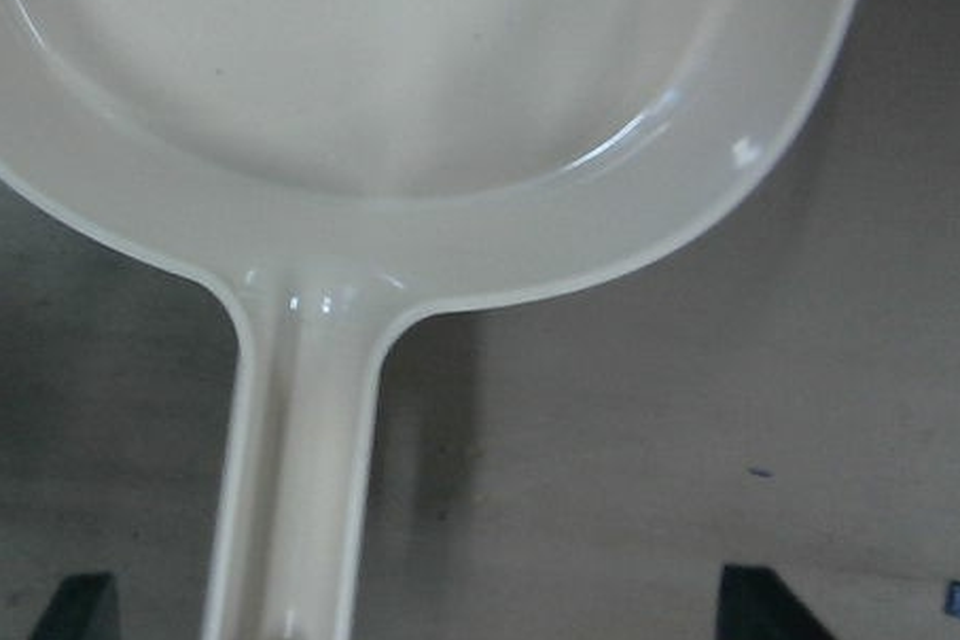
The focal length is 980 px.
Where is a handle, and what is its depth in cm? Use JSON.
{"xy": [314, 342], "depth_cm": 21.4}
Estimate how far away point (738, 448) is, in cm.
28.4
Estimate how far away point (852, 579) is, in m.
0.291
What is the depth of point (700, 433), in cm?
28.3
